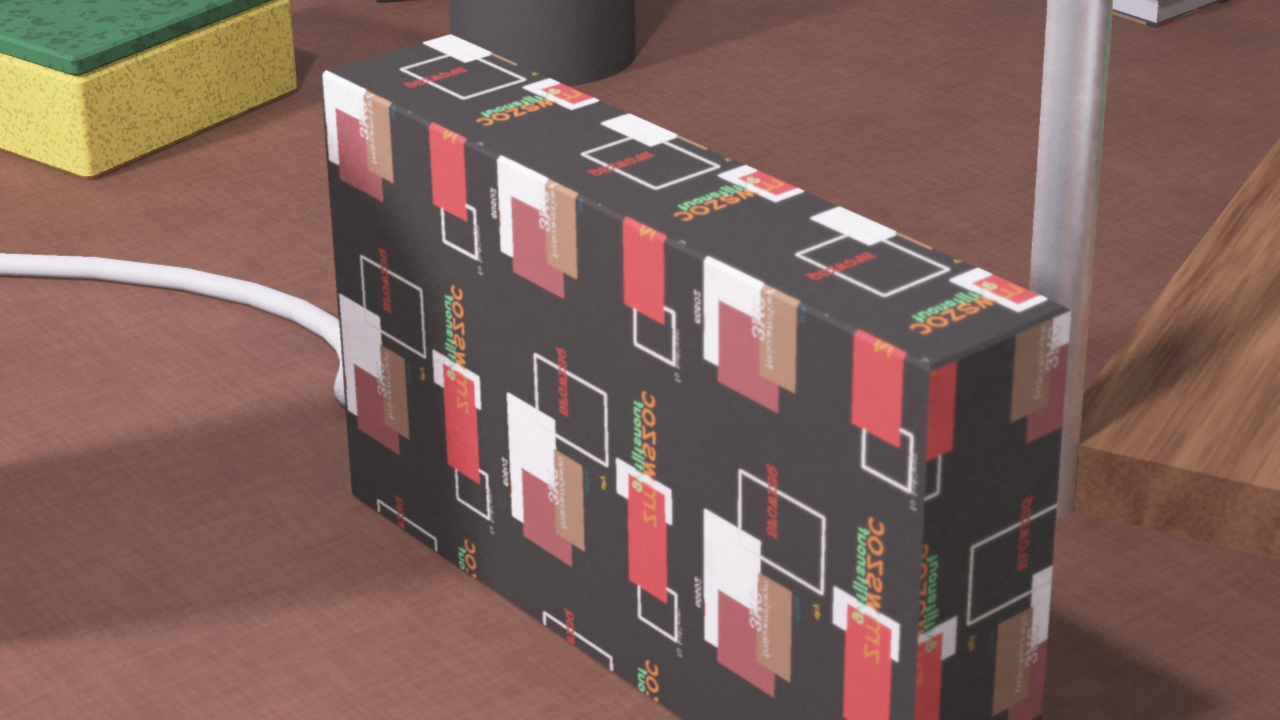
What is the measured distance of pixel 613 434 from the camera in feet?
1.621

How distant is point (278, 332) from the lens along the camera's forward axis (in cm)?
66.0

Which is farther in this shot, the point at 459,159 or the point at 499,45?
the point at 499,45

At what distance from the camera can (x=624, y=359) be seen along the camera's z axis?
1.585 ft

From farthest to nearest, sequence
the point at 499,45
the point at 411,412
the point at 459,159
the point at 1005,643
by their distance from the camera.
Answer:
the point at 499,45 > the point at 411,412 > the point at 459,159 > the point at 1005,643

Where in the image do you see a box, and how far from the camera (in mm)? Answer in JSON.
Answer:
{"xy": [690, 402], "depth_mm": 471}

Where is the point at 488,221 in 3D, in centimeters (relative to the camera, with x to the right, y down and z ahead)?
(-3.0, -2.7, 50.5)

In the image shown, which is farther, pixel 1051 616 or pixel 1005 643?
pixel 1051 616

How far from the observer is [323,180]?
2.449 ft

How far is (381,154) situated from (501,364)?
0.051 m

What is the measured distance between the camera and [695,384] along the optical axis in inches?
18.42

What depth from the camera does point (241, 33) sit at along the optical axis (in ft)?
2.557

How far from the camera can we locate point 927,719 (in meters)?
0.450

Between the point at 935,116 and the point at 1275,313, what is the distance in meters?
0.183

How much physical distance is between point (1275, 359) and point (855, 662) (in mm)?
192

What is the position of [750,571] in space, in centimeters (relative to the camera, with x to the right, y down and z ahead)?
(2.0, 3.9, 47.3)

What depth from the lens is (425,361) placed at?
54.1 cm

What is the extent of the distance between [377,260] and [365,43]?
0.316 m
